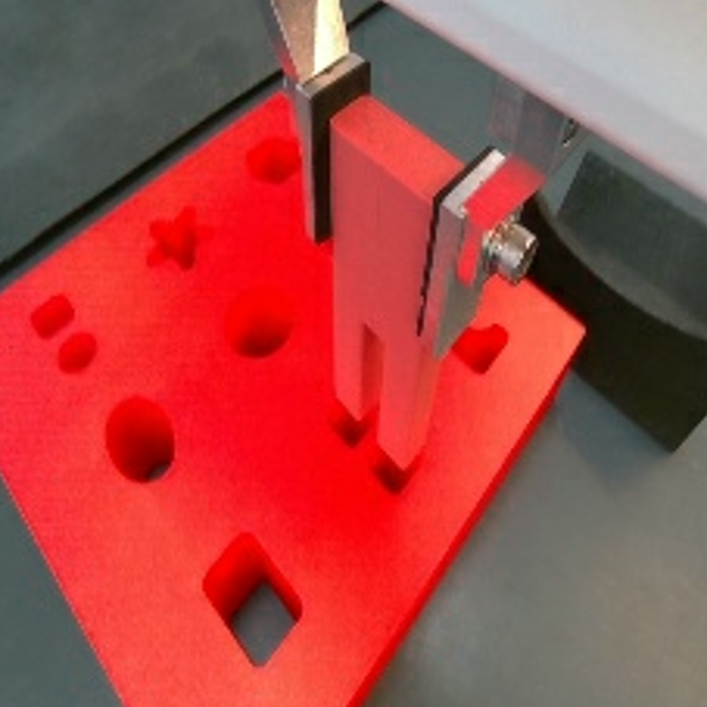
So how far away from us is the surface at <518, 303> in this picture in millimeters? 250
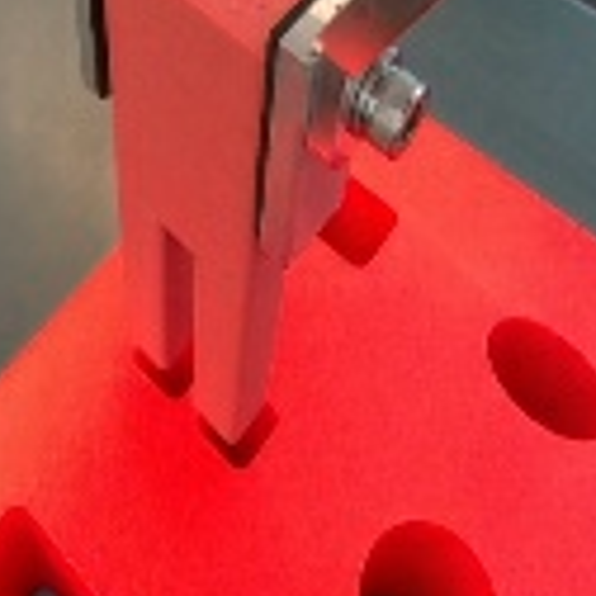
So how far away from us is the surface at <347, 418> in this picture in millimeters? 218
